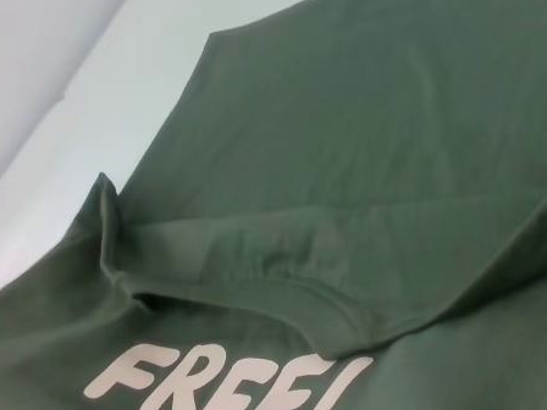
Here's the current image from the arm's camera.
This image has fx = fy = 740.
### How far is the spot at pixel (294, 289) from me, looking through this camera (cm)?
roughly 39.5 centimeters

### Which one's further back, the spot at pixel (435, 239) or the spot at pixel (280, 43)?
the spot at pixel (280, 43)

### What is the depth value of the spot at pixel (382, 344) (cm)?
roughly 33.7 centimeters

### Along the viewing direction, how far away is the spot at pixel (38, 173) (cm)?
roughly 83.7 centimeters

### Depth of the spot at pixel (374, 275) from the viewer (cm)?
roughly 36.2 centimeters

